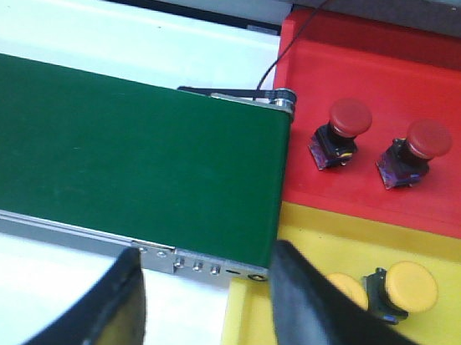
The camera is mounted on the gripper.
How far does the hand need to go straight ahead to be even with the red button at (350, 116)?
269 mm.
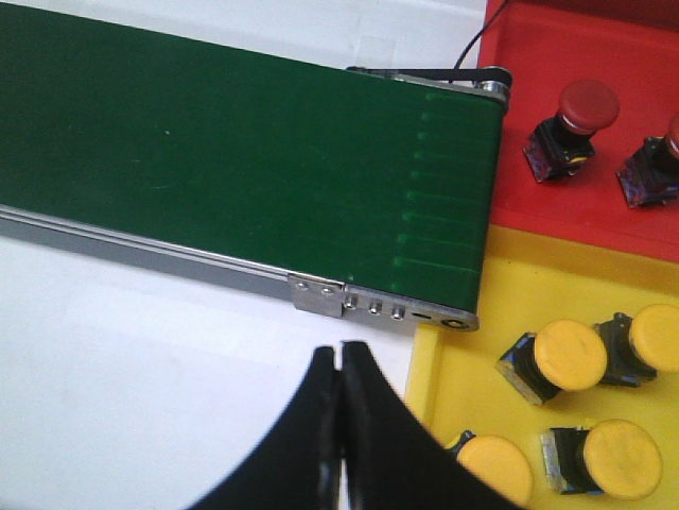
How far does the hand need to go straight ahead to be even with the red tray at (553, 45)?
388 mm.
